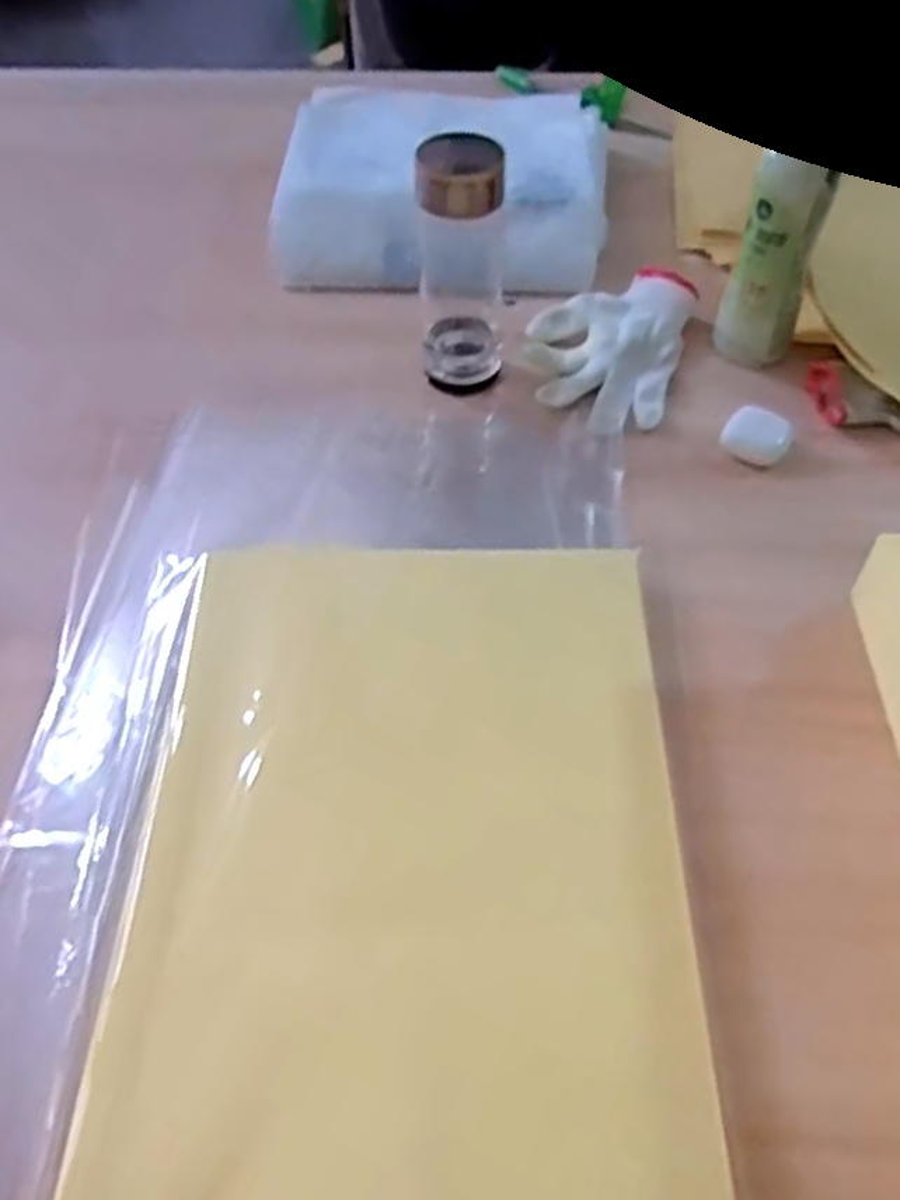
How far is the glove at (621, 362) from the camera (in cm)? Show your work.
Endpoints: (522, 349), (683, 349)
Physical size: about 13.5 cm
Apparent size = 683 - 522 = 161 px
Focal length: about 930 px
Distance = focal length * physical size / apparent size = 930 * 13.5 / 161 = 78.0 cm
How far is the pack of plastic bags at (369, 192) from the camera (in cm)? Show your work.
Endpoints: (276, 188), (605, 194)
Physical size: about 32.4 cm
Apparent size = sqrt((605 - 276)^2 + (194 - 188)^2) = 329 px
Distance = focal length * physical size / apparent size = 930 * 32.4 / 329 = 91.6 cm
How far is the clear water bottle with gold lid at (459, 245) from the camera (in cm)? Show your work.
Endpoints: (459, 132), (459, 392)
Physical size: about 20.0 cm
Apparent size = 392 - 132 = 260 px
Distance = focal length * physical size / apparent size = 930 * 20.0 / 260 = 71.5 cm
